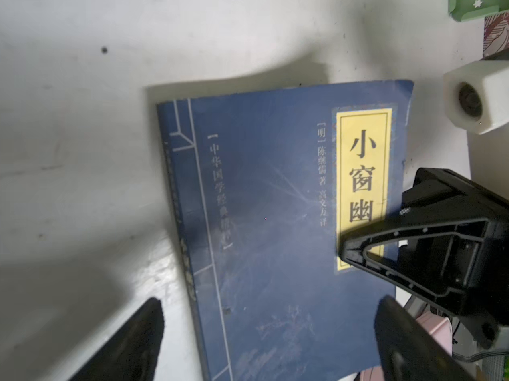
The segment joining the yellow label at pixel [362, 126] and the book at pixel [284, 163] has a length of 5 centimetres.
The longest side of the yellow label is approximately 6 centimetres.
The camera sees the book at a depth of 13 centimetres.
Looking through the camera, the yellow label is about 14 centimetres away.
